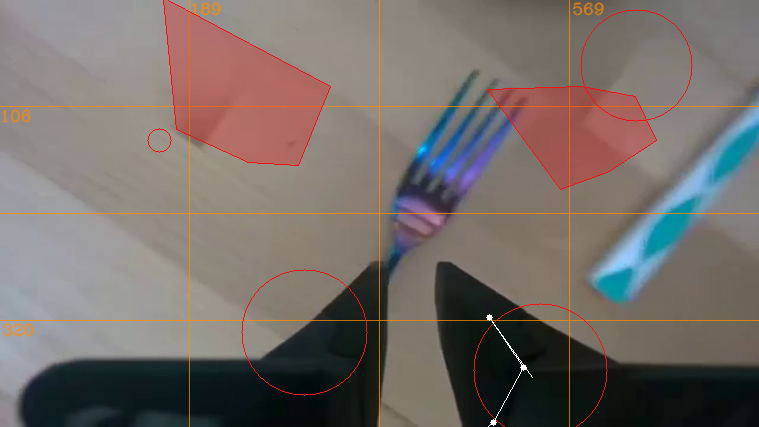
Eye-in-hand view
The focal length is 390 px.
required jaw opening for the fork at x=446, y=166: 0.022 m
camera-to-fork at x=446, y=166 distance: 0.139 m
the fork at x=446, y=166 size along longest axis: 0.070 m
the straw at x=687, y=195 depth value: 0.135 m
